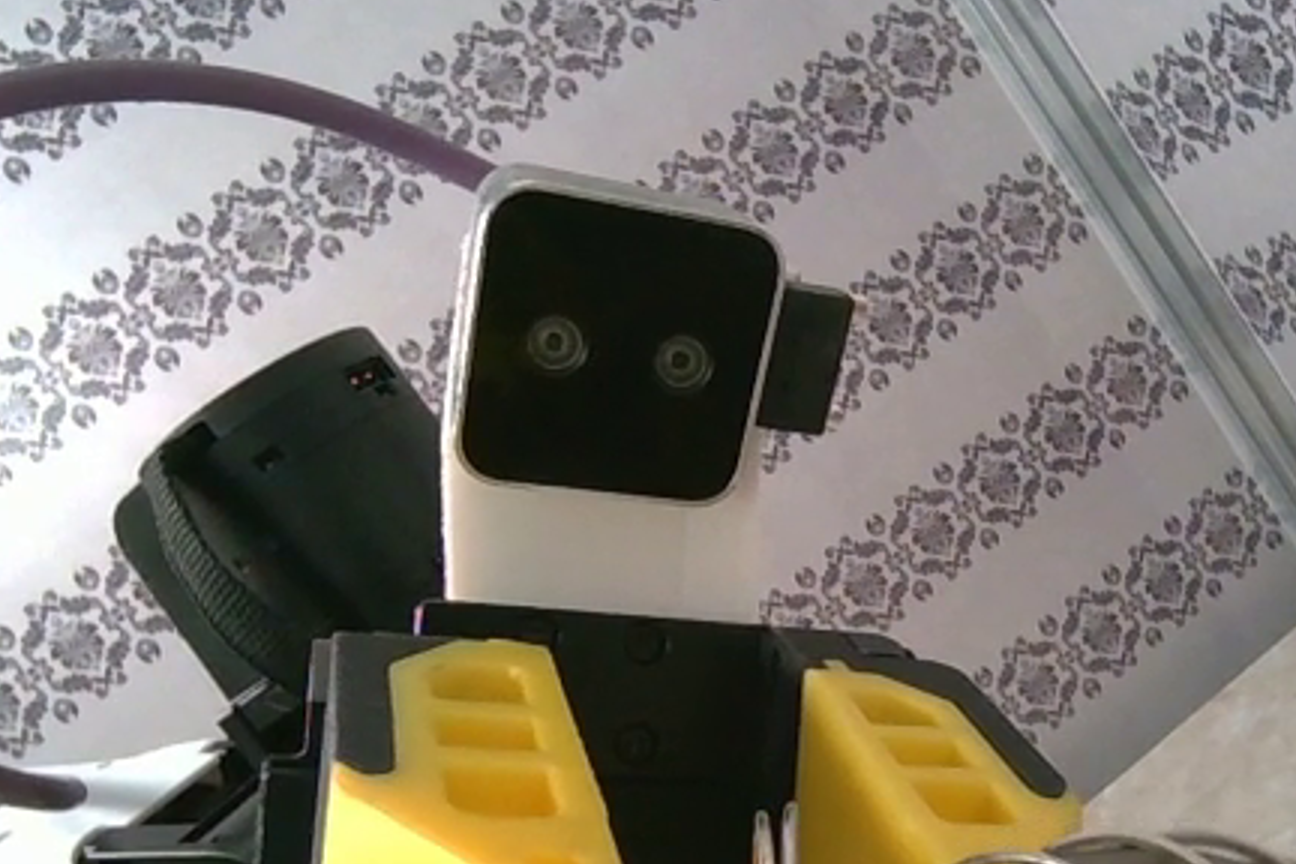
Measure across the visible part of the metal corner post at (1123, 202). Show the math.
Real span ~ 4.8 cm
Edge pixels: (1094, 221), (1157, 181)
Span in pixels = sqrt((1157 - 1094)**2 + (221 - 181)**2) = 75 px
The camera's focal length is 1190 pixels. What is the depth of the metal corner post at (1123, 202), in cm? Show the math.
Depth = focal length * real span / span in pixels = 1190 * 4.8 / 75 = 76.2 cm
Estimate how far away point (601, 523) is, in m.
0.177
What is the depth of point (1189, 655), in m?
0.861
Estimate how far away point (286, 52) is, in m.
0.713
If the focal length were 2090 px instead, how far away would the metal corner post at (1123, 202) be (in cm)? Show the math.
Depth = focal length * real span / span in pixels = 2090 * 4.8 / 75 = 133.8 cm
